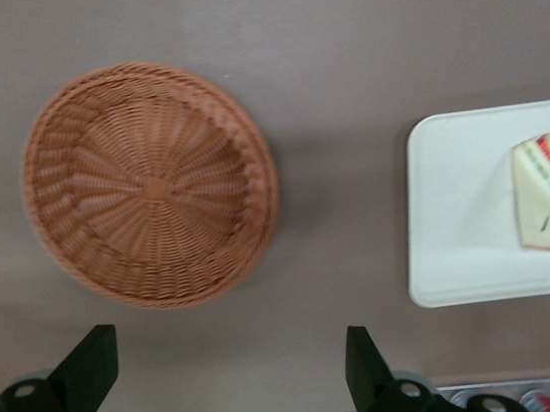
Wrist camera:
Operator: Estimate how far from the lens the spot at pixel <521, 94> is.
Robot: Around 47.1 centimetres
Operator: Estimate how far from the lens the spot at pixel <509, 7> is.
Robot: Around 44.2 centimetres
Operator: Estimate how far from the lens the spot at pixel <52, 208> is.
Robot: Around 46.0 centimetres
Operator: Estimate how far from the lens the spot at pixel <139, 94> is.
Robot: Around 43.6 centimetres
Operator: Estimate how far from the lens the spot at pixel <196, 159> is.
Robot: Around 47.1 centimetres
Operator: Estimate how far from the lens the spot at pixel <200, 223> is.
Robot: Around 49.6 centimetres
